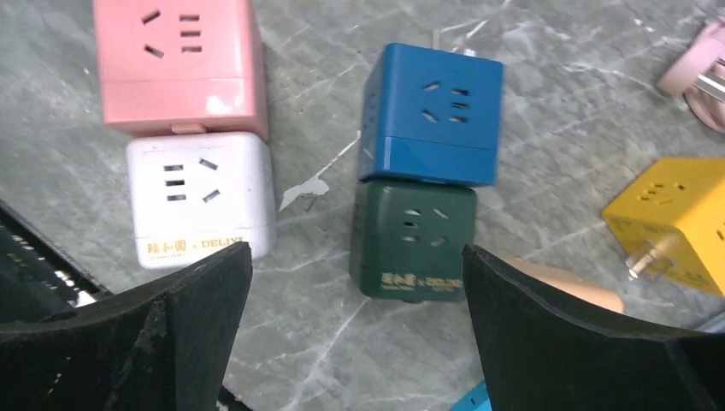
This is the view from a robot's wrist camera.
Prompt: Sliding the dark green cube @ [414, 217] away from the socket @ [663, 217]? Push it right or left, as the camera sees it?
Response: left

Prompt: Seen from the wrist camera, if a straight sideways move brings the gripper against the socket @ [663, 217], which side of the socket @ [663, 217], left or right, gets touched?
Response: left

